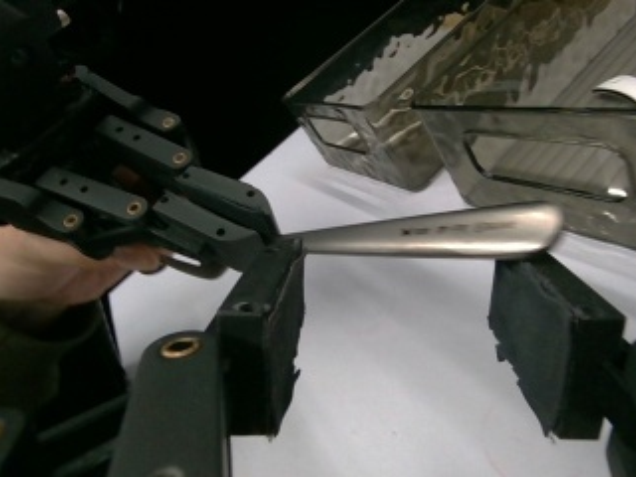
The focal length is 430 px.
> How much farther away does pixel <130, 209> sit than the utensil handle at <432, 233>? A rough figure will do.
72 mm
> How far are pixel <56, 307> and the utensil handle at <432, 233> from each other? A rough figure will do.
243 mm
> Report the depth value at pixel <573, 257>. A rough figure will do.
198 mm
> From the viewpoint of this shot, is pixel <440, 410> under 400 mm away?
Yes
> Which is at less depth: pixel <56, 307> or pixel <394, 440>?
Pixel <394, 440>
